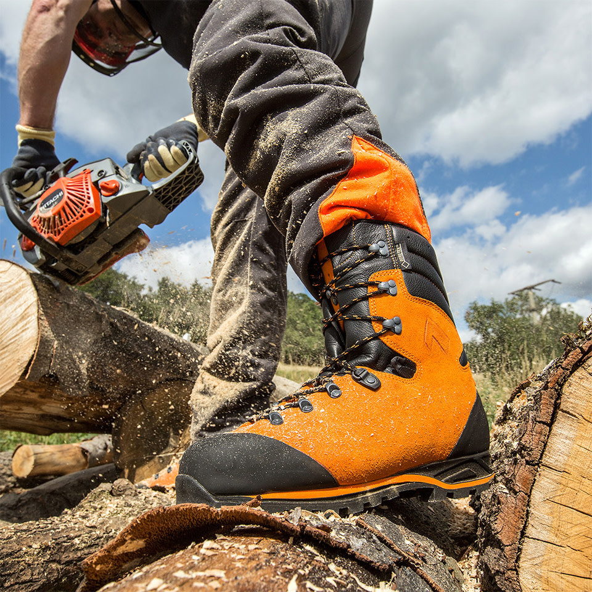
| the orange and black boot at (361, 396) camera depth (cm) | 64.0 |
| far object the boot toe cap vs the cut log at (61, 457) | cut log |
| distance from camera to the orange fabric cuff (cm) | 66.5 |
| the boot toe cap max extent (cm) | 16.1 |
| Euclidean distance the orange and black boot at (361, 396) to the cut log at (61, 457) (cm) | 118.9 |
